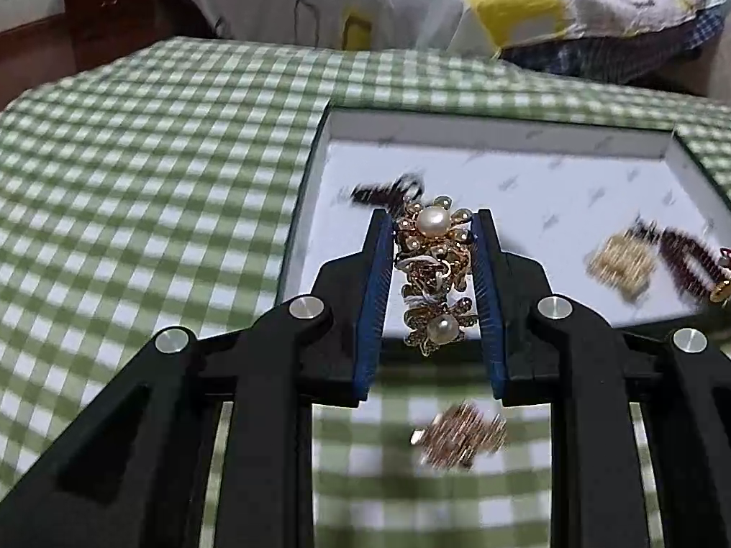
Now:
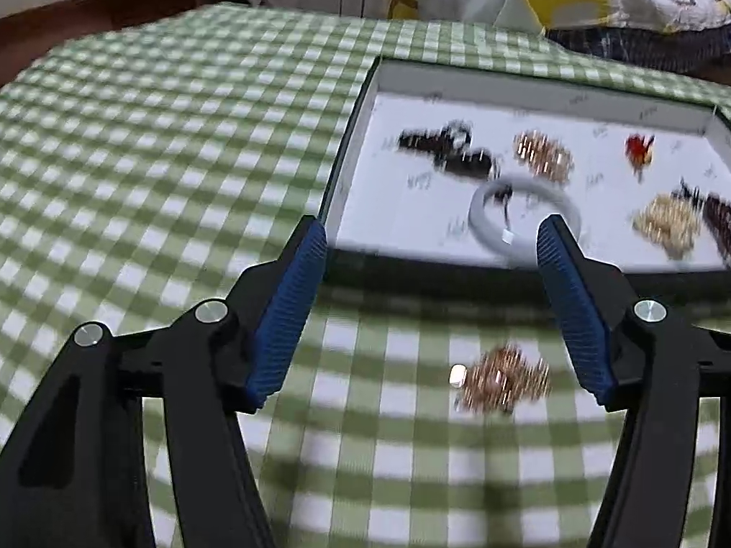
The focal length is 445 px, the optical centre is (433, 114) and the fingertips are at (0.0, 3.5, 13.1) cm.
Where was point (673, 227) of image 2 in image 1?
[628, 268]
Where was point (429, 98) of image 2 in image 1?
[382, 143]
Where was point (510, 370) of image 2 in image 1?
[468, 427]
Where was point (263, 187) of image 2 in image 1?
[224, 253]
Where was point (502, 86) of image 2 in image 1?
[456, 127]
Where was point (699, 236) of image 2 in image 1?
[655, 275]
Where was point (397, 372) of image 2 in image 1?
[363, 434]
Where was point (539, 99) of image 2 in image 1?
[493, 137]
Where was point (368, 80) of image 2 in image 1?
[321, 129]
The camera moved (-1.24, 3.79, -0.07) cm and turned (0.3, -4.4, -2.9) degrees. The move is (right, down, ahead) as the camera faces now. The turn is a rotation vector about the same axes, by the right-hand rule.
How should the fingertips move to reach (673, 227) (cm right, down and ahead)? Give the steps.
Match in image 1: (628, 268)
Lens distortion: too large to triangulate
Depth: about 25.0 cm
Right of the camera: about 15.4 cm
Down from the camera: about 7.3 cm
Offset = (right, down, depth) - fingertips = (15.4, 7.3, 25.0) - (0.0, 3.5, 13.1) = (15.4, 3.8, 11.9) cm
Is that point where the fingertips would close? no
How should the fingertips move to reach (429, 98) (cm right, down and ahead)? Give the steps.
Match in image 1: (382, 143)
Lens distortion: small
With the camera's turn undone = (382, 143) rotated by (-0.3, 4.4, 2.9) degrees = (415, 143)
Parallax in y = 143 - 98 = 45 px
Pixels from centre = 143 - 114 = 29 px
Depth = (focal length * move down - pixels from centre * move ahead) / parallax = (445 * 3.79 - 29 * (-0.07)) / 45 = (1686.55 - (-2.03)) / 45 = 1688.58 / 45 = 37.5 cm
Right of the camera = (x - centre x) * depth / focal length = (429 - 433) * 37.5 / 445 = -0.3 cm
Down from the camera = (y - centre y) * depth / focal length = (98 - 114) * 37.5 / 445 = -1.3 cm
Offset = (right, down, depth) - fingertips = (-0.3, -1.3, 37.5) - (0.0, 3.5, 13.1) = (-0.3, -4.8, 24.4) cm
Is that point where the fingertips would close? no
